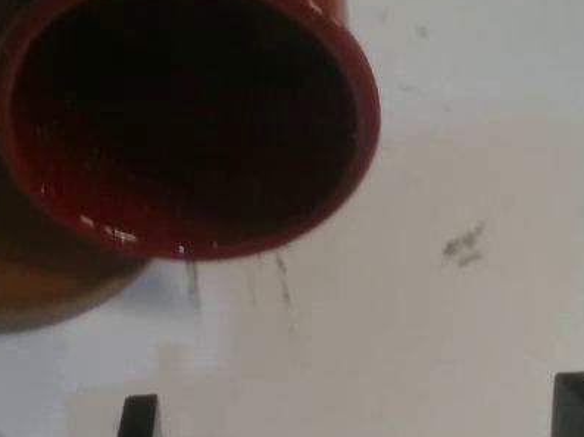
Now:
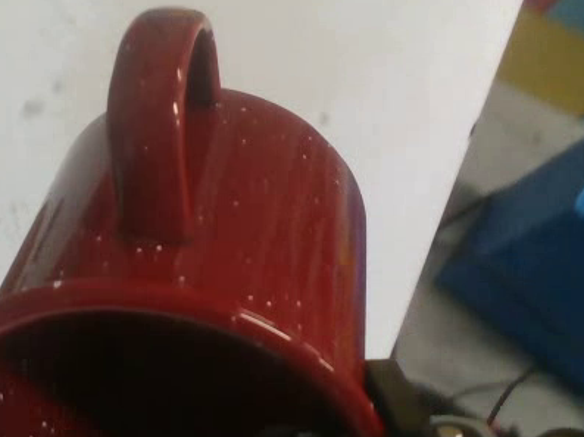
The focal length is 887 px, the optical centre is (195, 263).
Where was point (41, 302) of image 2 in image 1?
moved
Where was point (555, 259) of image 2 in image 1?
out of view
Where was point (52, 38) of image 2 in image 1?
hidden
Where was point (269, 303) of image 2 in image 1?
moved
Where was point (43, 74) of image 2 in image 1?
hidden
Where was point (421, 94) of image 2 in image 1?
out of view
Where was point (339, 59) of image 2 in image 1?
out of view
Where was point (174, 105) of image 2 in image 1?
out of view
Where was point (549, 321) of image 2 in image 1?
out of view
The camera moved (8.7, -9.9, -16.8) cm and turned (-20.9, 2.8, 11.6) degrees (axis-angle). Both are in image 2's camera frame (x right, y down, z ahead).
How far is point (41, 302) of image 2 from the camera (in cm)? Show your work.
Same point in image 1: it moved, so can't triangulate
Depth ≈ 14.2 cm
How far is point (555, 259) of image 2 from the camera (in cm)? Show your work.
Same point in image 1: out of view, so can't triangulate
Depth ≈ 89.0 cm
